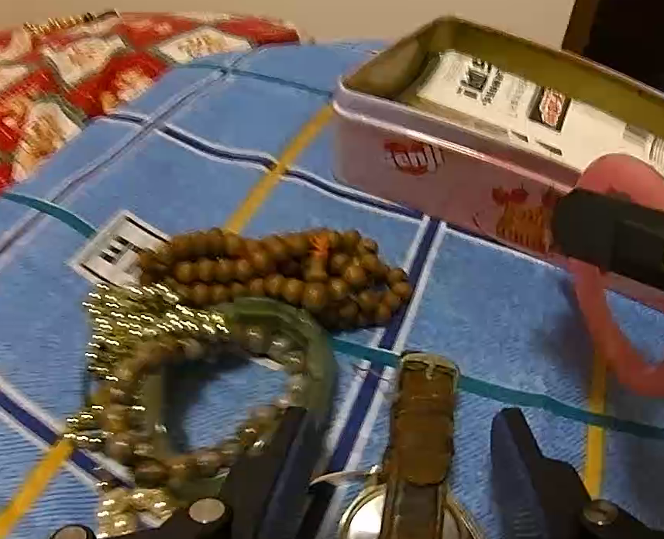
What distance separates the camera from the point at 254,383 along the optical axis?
0.483ft

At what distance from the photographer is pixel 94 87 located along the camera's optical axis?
1.014 feet

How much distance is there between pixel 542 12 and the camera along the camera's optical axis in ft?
3.443

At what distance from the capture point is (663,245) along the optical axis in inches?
3.09

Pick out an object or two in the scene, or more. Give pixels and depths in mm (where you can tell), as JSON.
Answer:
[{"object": "watch", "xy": [413, 485], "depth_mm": 103}, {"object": "blue checked cloth", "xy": [32, 384], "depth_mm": 132}, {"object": "tin", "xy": [435, 159], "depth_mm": 188}, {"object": "greenish bangle", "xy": [318, 341]}]

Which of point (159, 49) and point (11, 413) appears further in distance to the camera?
point (159, 49)

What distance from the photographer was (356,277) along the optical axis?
0.506 ft

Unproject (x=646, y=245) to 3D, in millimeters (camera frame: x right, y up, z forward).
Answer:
(64, 6, 83)

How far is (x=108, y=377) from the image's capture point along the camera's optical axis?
0.439ft

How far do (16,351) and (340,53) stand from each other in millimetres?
272

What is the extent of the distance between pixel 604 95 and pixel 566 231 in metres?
0.215

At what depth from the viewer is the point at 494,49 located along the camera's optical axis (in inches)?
10.91

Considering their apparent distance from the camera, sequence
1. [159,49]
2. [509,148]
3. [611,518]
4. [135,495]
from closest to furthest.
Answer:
[611,518] → [135,495] → [509,148] → [159,49]

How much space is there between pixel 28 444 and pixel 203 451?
6.0cm

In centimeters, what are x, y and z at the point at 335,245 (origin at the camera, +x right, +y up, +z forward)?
(0.1, 0.8, 16.1)

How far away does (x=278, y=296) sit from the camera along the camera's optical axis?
155 mm

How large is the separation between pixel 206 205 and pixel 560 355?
15.7 cm

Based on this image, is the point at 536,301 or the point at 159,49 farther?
the point at 159,49
